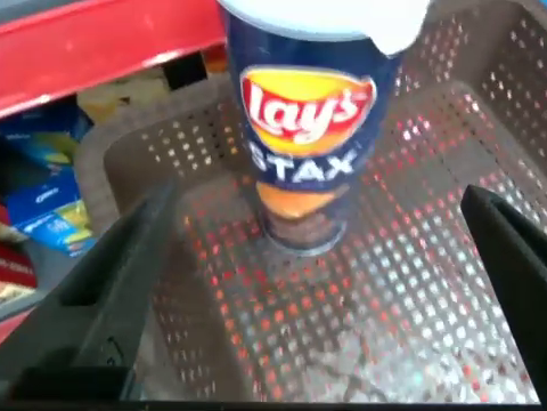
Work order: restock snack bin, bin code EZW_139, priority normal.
Is the spot at pixel (59, 354) farther from the camera than the spot at pixel (498, 280), or is it the other way around?
Answer:
spot at pixel (498, 280)
Is the spot at pixel (280, 246) less than 6 inches from the camera?
Answer:
No
how far away is the chips can at (309, 126) from the spot at pixel (223, 276)
In inches, please. A rough figure will do. Just the number.
Answer:
7
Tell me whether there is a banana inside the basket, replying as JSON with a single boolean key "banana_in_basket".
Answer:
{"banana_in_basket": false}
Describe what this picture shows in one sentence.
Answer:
A dark blue Lay's Stax can stands in a perforated brownish-grey basket between two dark gripper fingers, with colourful packages off to the left.
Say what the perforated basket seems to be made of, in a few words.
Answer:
Brownish-grey plastic
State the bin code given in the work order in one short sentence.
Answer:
The bin code is EZW_139.
What depth would a depth sensor at the camera report for the chips can at (309, 126) in inches? A rough figure will do. Just the number.
Answer:
5
